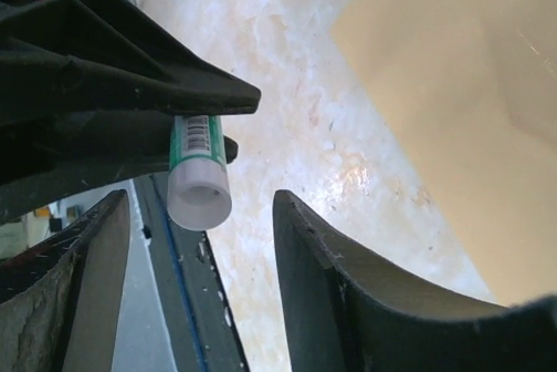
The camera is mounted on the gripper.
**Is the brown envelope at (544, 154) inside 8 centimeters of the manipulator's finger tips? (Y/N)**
N

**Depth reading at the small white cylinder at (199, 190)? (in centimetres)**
14.2 centimeters or so.

